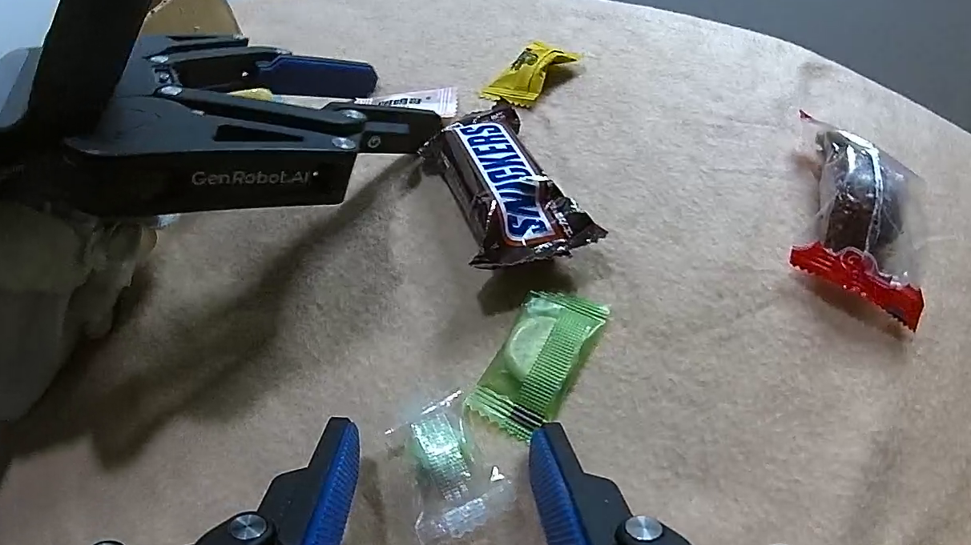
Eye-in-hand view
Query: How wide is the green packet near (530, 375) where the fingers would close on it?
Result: 2.3 centimeters.
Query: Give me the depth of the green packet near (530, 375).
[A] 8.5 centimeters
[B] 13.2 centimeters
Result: [B]
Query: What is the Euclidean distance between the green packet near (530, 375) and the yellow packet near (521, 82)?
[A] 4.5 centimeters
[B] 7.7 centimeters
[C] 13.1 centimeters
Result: [C]
